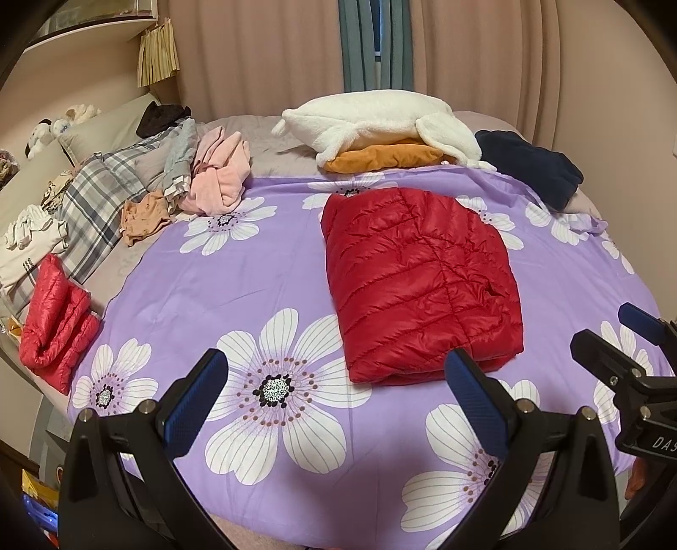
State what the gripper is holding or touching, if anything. The gripper isn't holding anything.
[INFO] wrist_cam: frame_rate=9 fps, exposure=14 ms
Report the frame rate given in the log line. 9 fps
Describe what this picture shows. Black gripper arms with blue pads reach over a bed with a floral sheet, where folded red puffy items lie among piles of clothes and a fluffy white item.
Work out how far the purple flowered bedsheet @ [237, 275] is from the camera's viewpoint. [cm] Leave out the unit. 44.3
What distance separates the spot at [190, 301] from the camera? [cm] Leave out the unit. 40.3
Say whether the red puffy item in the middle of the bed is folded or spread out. Folded
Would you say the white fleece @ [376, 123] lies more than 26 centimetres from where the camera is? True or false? true
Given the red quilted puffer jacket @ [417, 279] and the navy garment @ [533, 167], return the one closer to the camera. red quilted puffer jacket
